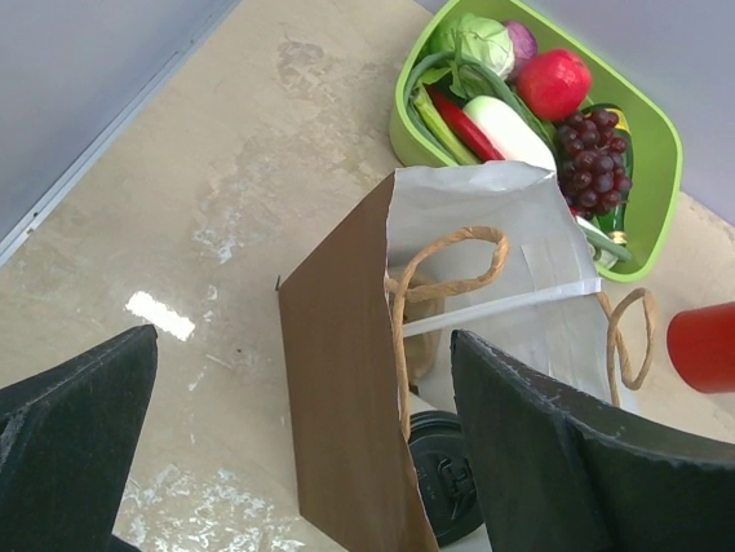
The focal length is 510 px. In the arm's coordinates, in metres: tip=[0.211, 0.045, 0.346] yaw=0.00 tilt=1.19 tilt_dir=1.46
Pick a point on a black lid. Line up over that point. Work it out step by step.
Black lid: pixel (438, 442)
Spot straight below the gripper: (215, 402)
Gap right in the image: about 0.125 m
Gap up in the image: about -0.032 m
Image right, in the arm's axes = (cos(yaw), sin(yaw)) = (cos(0.00), sin(0.00)) = (1.000, 0.000)
Image up, in the arm's axes = (-sin(yaw), cos(yaw)) = (0.000, 1.000)
Move = gap right * image right + gap up * image up = 0.125 * (1.000, 0.000) + (-0.032) * (0.000, 1.000) = (0.125, -0.032) m
Target = tip + move = (0.211, 0.045) + (0.125, -0.032) = (0.336, 0.013) m
Distance to move = sqrt(0.125^2 + (-0.032)^2) = 0.129 m
Lined up before the move (within 0.02 m)? 0.129 >= 0.02, so no
